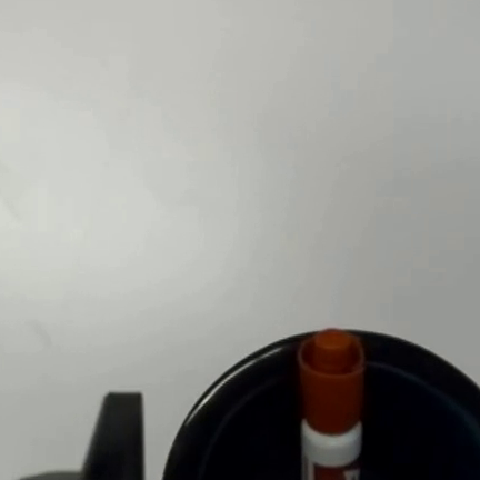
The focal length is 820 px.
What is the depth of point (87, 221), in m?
0.334
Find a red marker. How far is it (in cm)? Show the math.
Position in the image: (328, 356)
Edge pixels: (303, 467), (358, 467)
Apparent size = 358 - 303 = 55 px
Real size: about 1.6 cm
Distance from the camera = focal length * real size / apparent size = 820 * 1.6 / 55 = 23.9 cm
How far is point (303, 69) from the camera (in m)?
0.346
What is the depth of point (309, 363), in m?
0.225
